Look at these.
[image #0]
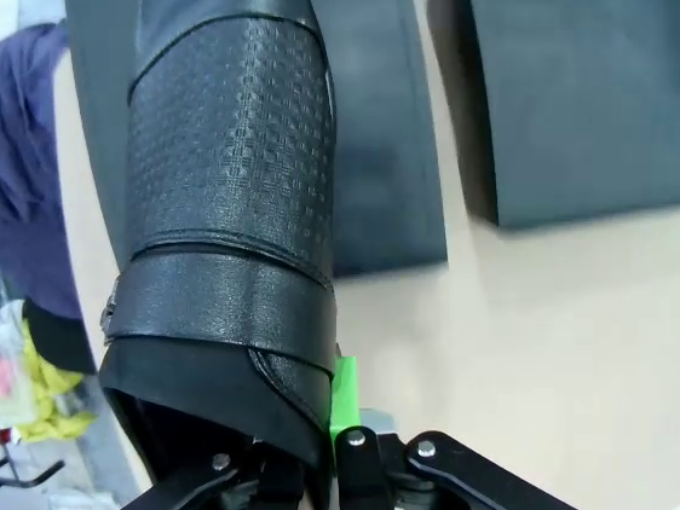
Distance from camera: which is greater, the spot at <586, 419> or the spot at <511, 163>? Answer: The spot at <586, 419>.
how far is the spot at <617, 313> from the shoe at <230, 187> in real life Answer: 352 mm.
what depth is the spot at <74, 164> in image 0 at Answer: 332 mm.
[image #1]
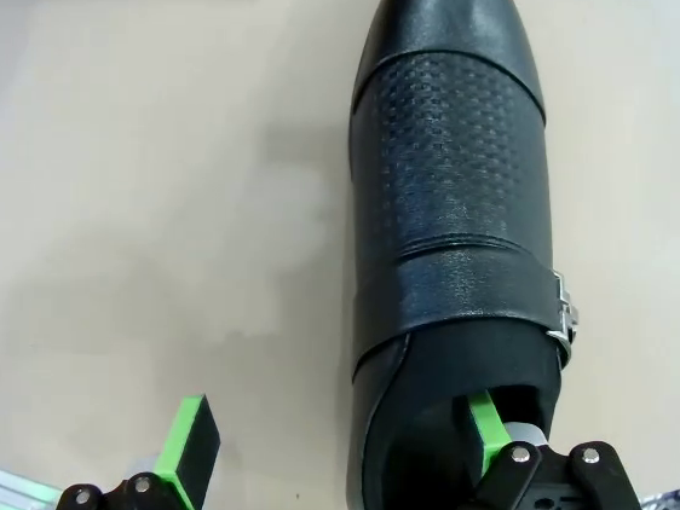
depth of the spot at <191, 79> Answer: 177 mm.
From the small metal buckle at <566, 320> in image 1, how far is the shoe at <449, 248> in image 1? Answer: 47 mm.
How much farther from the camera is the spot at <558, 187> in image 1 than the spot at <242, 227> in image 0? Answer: 94 mm.
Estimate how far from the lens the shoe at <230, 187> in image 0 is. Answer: 110 mm.
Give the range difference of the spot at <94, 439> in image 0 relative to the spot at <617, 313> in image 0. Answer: 989 mm.
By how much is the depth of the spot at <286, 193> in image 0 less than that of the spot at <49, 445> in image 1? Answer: 88 mm.
